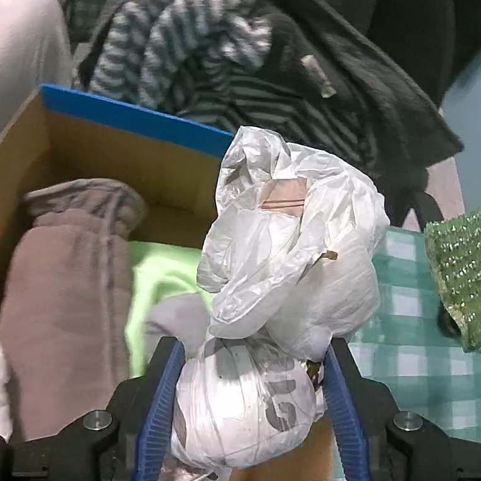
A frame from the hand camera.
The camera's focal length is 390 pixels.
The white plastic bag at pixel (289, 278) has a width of 0.052 m.
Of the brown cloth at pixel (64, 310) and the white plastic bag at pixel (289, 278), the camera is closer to the white plastic bag.
